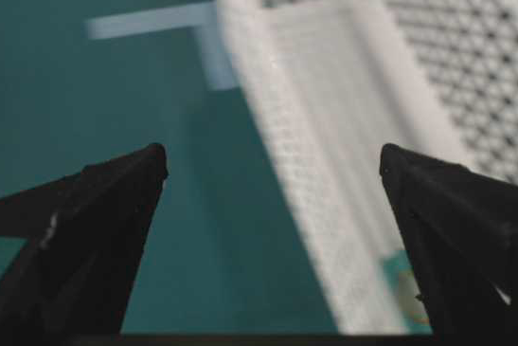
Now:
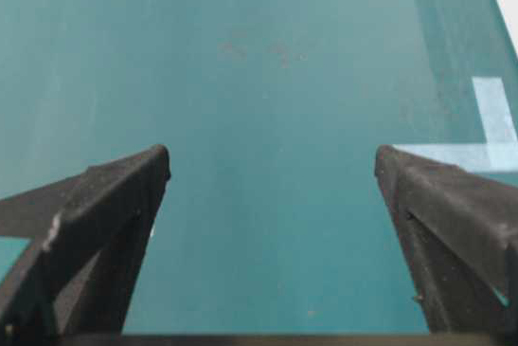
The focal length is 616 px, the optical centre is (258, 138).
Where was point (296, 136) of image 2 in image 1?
out of view
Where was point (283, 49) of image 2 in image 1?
out of view
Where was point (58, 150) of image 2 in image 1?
out of view
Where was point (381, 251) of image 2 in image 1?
out of view
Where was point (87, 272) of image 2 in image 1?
on the gripper
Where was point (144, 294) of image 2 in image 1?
out of view
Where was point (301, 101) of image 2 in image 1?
out of view
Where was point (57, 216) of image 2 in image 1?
on the gripper
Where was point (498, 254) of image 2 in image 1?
on the gripper
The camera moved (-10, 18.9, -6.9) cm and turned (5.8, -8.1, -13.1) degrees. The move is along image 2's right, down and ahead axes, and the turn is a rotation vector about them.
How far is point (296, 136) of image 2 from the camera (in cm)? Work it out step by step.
Same point in image 1: out of view, so can't triangulate
Depth ≈ 34.2 cm
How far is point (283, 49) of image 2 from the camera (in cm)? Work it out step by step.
Same point in image 1: out of view, so can't triangulate
Depth ≈ 37.7 cm
